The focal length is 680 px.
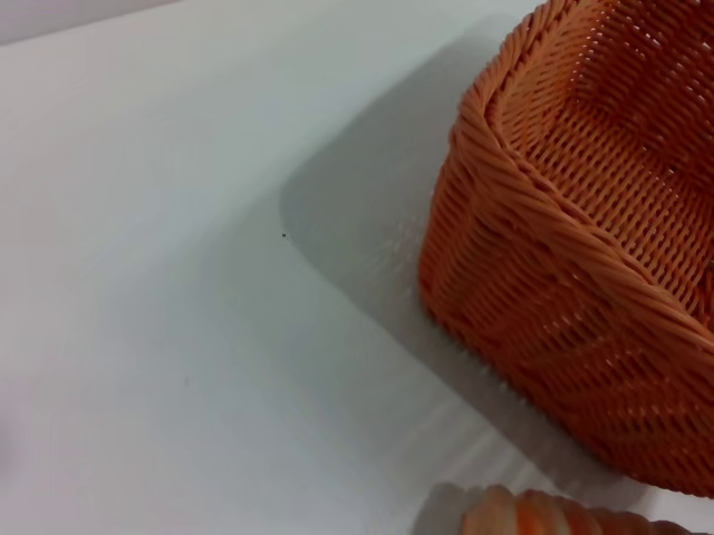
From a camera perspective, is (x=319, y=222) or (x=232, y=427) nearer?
(x=232, y=427)

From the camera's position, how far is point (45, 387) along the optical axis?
0.208 metres

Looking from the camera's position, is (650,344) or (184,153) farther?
(184,153)

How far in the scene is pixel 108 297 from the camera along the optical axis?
0.232 meters

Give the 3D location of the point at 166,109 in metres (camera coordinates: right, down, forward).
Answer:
(-0.076, -0.067, 0.286)

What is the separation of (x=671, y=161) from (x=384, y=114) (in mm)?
192

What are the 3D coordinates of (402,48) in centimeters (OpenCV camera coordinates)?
(3.0, -12.6, 38.5)

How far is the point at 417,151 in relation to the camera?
344 mm

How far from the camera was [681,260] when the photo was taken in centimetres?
37.6

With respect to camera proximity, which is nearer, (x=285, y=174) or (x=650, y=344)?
(x=650, y=344)

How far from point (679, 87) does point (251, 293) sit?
0.974 feet

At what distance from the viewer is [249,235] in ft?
0.889

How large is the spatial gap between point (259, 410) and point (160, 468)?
0.038 meters

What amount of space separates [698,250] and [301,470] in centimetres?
28.0

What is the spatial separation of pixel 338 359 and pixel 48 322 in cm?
10.2

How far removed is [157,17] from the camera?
12.20 inches

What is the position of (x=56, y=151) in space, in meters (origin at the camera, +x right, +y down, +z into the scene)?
(-0.108, -0.044, 0.252)

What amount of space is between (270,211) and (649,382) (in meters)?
0.156

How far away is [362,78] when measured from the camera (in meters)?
0.355

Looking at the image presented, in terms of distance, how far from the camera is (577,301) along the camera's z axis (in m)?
0.223

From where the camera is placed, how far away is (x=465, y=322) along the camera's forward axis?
10.53 inches
